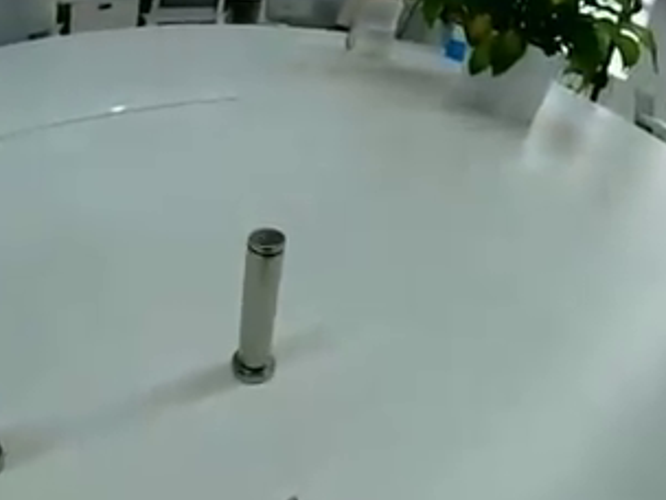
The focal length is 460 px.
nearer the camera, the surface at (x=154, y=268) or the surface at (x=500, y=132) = surface at (x=154, y=268)
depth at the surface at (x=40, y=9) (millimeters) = 1730
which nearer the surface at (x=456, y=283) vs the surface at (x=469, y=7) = surface at (x=456, y=283)
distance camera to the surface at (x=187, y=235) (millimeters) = 236
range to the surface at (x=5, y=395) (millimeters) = 133
